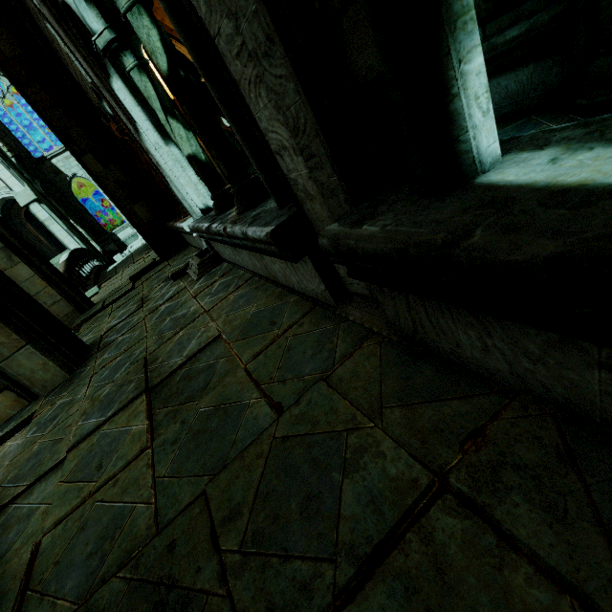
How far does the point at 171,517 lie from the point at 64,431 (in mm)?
2236

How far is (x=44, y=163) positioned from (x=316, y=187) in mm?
28465

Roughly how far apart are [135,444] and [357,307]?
1.85 metres

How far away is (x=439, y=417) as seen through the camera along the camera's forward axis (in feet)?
3.99

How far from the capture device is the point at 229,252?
418 centimetres

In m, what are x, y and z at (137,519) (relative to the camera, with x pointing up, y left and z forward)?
(-1.15, 0.91, 1.65)

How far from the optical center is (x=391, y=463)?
3.76 feet

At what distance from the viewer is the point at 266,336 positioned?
2.46 meters

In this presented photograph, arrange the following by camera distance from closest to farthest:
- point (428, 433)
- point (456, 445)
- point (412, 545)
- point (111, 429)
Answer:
point (412, 545) < point (456, 445) < point (428, 433) < point (111, 429)

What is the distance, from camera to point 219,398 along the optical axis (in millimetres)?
2098

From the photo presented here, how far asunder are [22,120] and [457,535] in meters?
36.5

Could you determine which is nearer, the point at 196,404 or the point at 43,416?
the point at 196,404

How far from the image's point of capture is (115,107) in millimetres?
4398

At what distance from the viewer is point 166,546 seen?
1.38 m

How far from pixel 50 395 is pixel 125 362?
57.9 inches

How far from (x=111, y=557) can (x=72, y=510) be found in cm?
69

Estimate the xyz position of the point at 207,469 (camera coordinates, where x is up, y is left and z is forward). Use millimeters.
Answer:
(-877, 533, 1646)

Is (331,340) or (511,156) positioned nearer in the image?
(511,156)

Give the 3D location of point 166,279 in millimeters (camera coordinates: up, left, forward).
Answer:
(541, 2863, 6297)

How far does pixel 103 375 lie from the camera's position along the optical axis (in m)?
3.73

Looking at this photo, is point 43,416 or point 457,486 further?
point 43,416

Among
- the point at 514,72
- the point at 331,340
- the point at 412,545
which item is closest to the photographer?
the point at 412,545

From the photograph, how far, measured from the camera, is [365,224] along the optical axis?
1.13 metres
